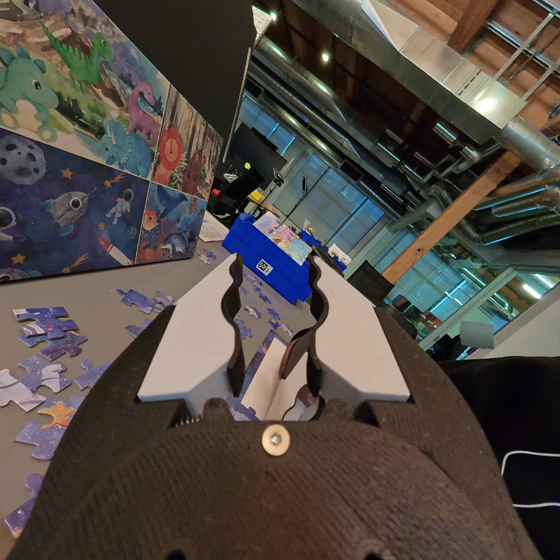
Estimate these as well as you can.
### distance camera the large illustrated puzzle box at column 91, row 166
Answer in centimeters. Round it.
21

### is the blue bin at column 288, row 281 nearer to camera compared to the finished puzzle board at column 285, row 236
Yes.

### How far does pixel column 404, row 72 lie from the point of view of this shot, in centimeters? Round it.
225

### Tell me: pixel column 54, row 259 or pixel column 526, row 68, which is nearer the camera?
pixel column 54, row 259

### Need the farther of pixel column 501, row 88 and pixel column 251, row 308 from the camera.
pixel column 501, row 88

